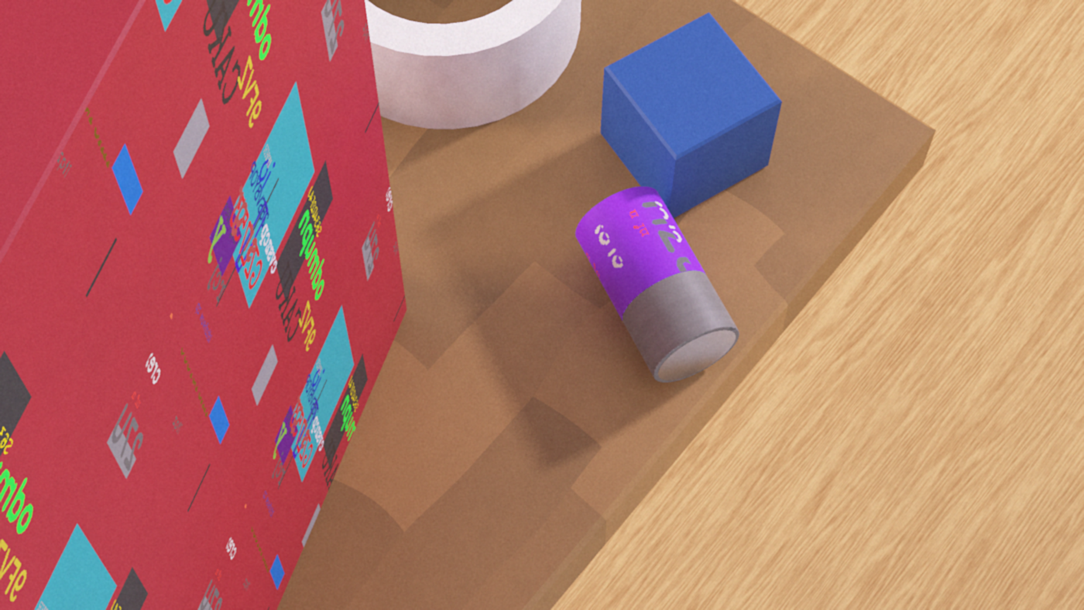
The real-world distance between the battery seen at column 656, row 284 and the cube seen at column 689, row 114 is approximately 6.2cm.
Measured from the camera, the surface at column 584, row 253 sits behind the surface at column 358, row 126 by 14.3cm.
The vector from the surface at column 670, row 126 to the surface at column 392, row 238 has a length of 10.7cm.
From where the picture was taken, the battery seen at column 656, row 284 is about 62.8cm away.
